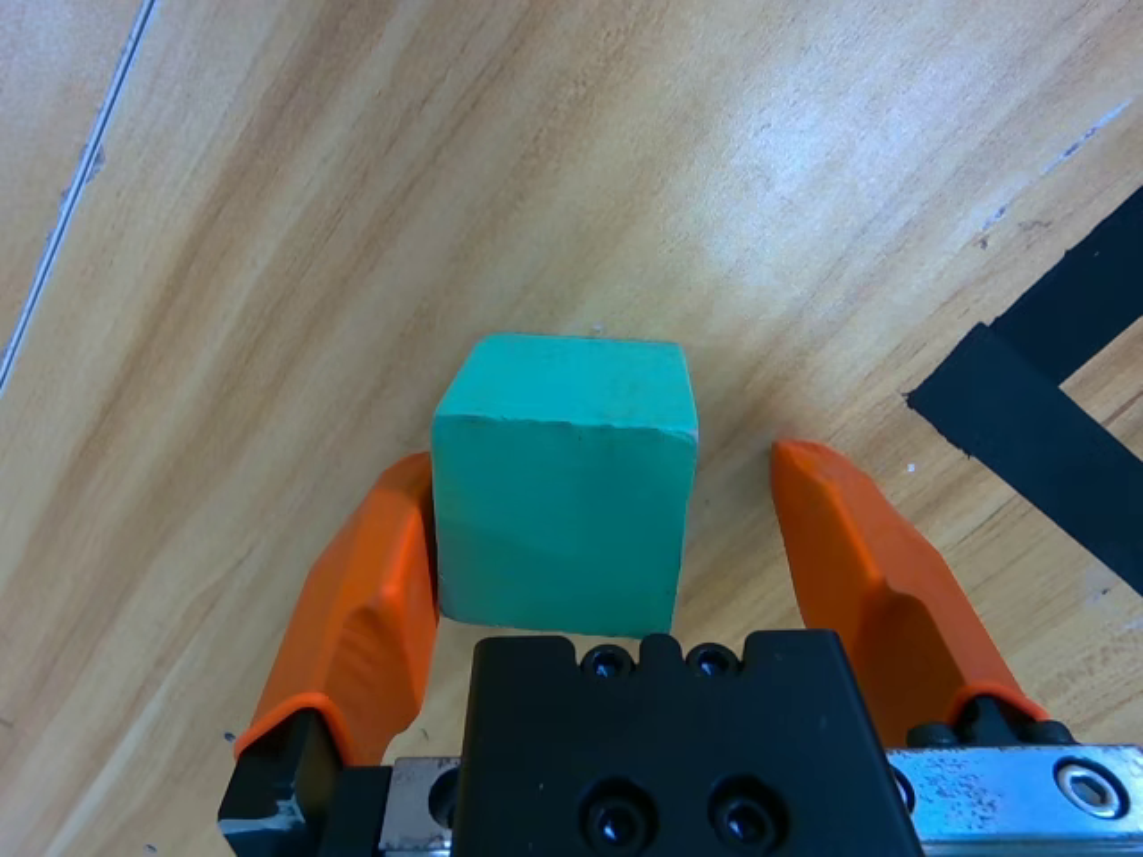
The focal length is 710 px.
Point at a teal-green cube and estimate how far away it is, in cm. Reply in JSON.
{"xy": [565, 438], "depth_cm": 10.1}
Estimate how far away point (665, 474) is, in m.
0.103
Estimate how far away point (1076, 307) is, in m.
0.130
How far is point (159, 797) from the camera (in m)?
0.217
